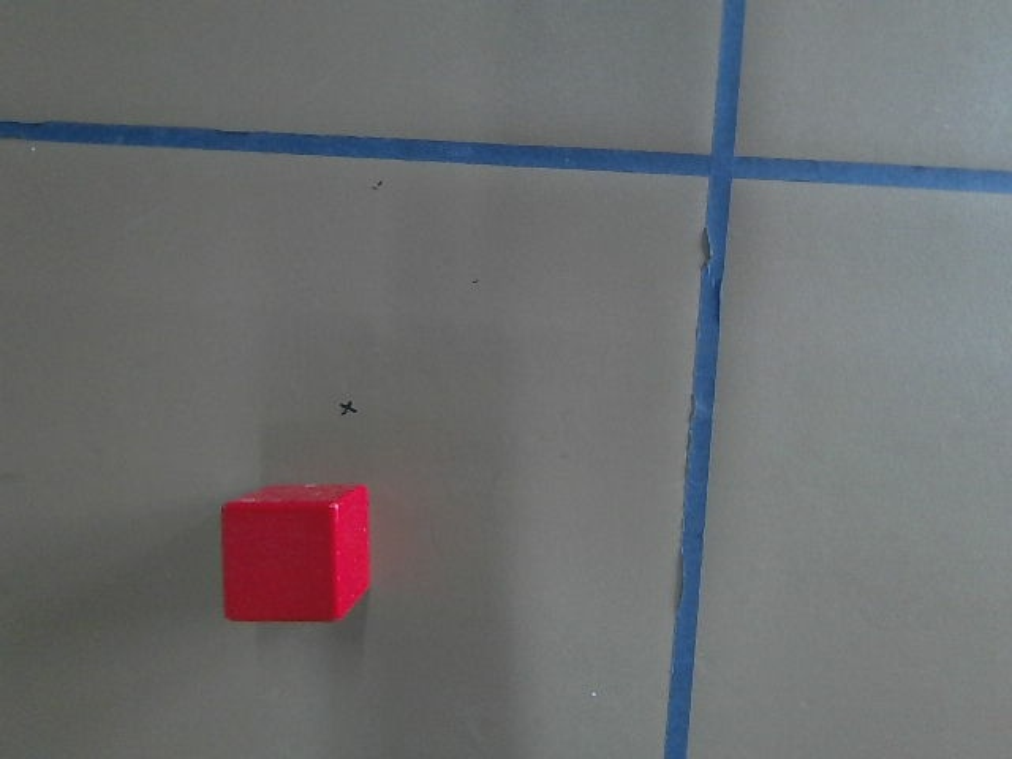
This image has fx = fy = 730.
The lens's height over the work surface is 34.2 cm.
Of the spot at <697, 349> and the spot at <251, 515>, the spot at <251, 515> is higher.
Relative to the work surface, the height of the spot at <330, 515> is 5.1 cm.
